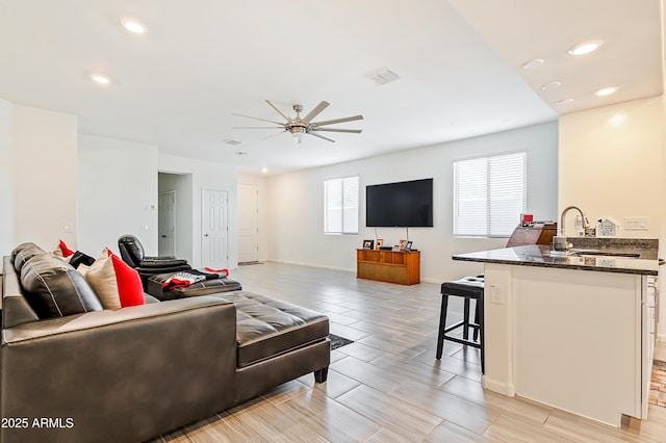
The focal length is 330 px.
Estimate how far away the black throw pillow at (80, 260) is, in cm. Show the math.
Edges: (71, 256), (90, 265)
True size ~ 21.5 cm
Size in pixels = sqrt((90 - 71)**2 + (265 - 256)**2) = 21 px
Depth = focal length * true size / size in pixels = 330 * 21.5 / 21 = 337.9 cm
